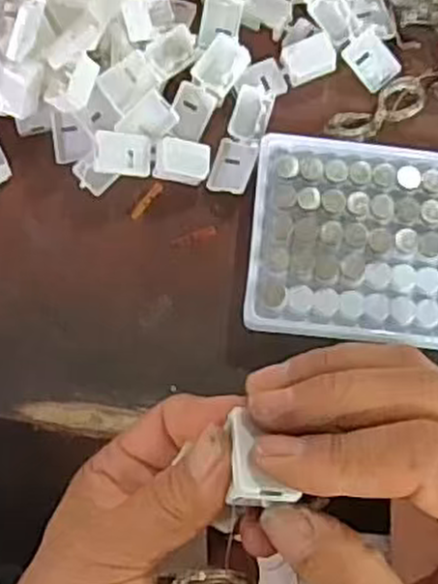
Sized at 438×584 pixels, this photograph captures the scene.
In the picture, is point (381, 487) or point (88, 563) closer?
point (381, 487)

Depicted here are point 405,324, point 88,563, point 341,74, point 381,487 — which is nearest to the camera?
point 381,487

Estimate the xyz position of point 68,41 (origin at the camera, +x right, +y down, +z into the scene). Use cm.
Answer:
(-7.0, -11.7, 35.2)

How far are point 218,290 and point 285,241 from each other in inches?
1.56

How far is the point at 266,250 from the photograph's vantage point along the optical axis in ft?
1.148

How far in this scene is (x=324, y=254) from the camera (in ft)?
1.150

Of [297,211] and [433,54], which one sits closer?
[297,211]

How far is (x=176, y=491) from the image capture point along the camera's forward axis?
0.225 metres

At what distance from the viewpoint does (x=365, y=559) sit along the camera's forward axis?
0.209 metres

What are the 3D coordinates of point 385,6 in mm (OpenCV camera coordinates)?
(87, -149, 395)

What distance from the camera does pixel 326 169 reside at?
14.22 inches

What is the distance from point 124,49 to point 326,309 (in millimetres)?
156

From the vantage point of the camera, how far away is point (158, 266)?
0.362 meters

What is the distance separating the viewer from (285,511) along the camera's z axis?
0.702 ft

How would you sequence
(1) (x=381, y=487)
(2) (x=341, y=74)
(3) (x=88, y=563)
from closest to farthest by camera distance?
(1) (x=381, y=487), (3) (x=88, y=563), (2) (x=341, y=74)

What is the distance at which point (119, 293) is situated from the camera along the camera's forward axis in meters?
0.357

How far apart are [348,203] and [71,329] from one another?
0.142 meters

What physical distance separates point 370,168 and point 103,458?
188mm

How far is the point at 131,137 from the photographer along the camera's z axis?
35.6 centimetres

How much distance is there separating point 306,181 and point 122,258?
9.5 centimetres

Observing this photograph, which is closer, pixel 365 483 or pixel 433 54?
pixel 365 483

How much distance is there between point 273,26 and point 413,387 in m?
0.246

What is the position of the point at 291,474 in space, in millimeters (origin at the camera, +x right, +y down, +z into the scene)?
(20, 49, 205)
